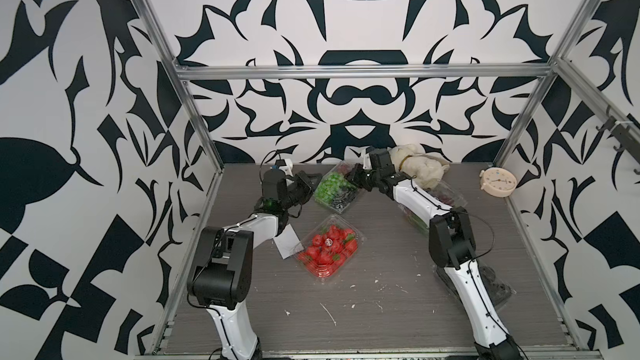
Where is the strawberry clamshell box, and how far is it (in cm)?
(336, 243), 91.4 cm
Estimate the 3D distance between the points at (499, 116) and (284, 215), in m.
0.876
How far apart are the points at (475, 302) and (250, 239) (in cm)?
51.8
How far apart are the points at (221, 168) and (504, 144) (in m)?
1.171
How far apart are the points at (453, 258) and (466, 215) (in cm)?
10.4
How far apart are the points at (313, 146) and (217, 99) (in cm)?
38.4
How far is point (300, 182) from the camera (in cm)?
85.2
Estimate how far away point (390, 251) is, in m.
0.980
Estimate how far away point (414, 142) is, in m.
1.200
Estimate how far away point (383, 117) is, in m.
1.106
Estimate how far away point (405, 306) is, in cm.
87.0
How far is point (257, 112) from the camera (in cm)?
108.0
